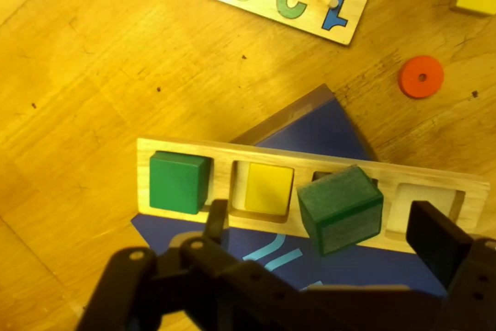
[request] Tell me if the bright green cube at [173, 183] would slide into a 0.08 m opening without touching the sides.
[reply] yes
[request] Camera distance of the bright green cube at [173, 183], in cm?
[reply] The camera is 21 cm from the bright green cube at [173, 183].
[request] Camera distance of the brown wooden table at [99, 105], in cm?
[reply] The camera is 35 cm from the brown wooden table at [99, 105].
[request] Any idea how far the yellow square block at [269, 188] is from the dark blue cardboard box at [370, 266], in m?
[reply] Roughly 0.09 m.
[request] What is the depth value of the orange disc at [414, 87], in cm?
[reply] About 30 cm from the camera.
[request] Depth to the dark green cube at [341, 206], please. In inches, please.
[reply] That's 7 in.
